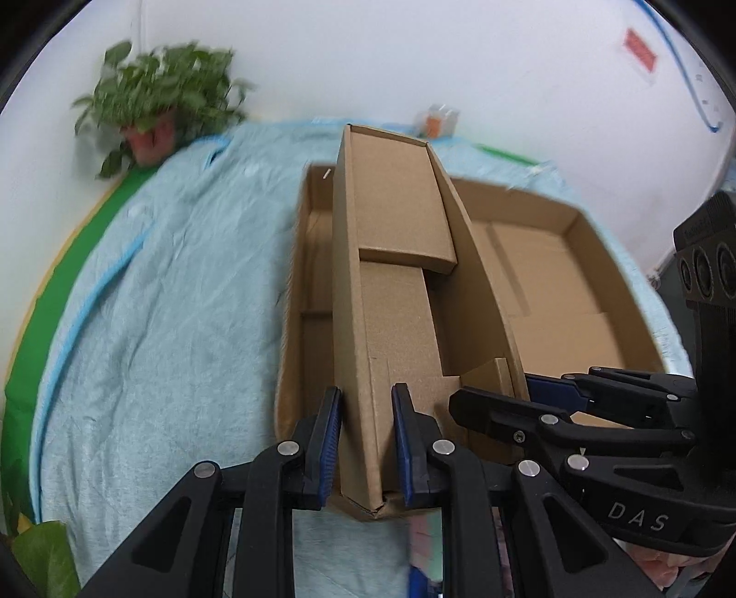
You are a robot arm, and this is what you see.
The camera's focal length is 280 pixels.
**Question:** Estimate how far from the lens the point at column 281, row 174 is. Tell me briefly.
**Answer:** It's 46.5 cm away.

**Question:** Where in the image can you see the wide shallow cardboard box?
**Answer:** column 551, row 275

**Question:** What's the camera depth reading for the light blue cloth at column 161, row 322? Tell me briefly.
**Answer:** Approximately 26.9 cm.

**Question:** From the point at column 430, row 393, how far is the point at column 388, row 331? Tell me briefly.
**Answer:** roughly 4.4 cm

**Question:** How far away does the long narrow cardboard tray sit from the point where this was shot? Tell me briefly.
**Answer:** It's 18.0 cm away.

